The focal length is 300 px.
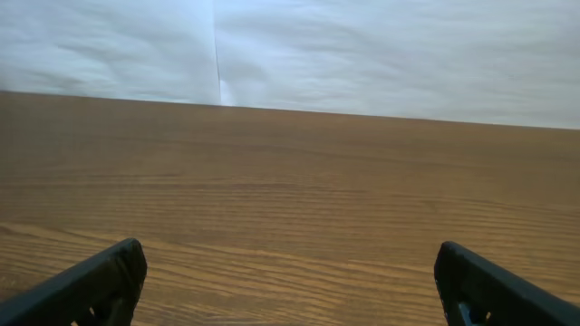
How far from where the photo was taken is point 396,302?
0.27 m

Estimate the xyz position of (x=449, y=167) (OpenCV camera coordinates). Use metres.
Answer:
(0.249, 0.001, 0.457)

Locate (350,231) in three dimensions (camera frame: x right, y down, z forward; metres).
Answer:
(0.071, 0.075, 0.340)

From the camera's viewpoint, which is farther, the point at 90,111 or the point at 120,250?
the point at 90,111

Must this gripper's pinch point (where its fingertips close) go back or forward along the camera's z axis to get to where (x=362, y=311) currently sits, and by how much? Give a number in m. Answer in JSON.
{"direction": "forward", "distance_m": 0.160}

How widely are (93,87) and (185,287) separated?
1.938 feet

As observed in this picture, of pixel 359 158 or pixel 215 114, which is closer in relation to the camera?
pixel 359 158

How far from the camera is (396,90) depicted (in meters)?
0.58

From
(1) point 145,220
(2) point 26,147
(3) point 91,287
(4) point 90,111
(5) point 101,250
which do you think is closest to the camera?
(3) point 91,287

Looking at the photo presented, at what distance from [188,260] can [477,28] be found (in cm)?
57.5

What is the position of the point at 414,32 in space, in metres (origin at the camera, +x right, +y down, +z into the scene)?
(0.220, -0.235, 0.516)

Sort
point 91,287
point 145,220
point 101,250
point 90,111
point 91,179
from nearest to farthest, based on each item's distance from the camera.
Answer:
1. point 91,287
2. point 101,250
3. point 145,220
4. point 91,179
5. point 90,111

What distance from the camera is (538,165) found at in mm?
464

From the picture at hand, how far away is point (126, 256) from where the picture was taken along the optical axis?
3.49 inches

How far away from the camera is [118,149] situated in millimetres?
483

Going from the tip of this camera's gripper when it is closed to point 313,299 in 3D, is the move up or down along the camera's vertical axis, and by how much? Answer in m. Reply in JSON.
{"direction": "down", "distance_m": 0.090}

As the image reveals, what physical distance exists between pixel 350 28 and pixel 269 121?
22.2 cm

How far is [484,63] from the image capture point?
53.4 cm

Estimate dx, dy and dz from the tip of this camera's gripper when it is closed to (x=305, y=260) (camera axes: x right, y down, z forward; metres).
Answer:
(0.017, 0.066, 0.204)

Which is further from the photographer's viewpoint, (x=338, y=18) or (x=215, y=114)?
(x=215, y=114)

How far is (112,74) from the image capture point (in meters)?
0.64

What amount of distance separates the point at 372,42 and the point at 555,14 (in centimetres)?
28.6

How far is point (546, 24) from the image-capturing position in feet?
1.60

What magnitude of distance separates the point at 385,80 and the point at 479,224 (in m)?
0.32

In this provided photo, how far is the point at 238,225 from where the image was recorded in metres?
0.35

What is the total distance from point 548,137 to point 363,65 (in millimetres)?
368

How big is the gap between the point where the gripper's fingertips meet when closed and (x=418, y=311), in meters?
0.22
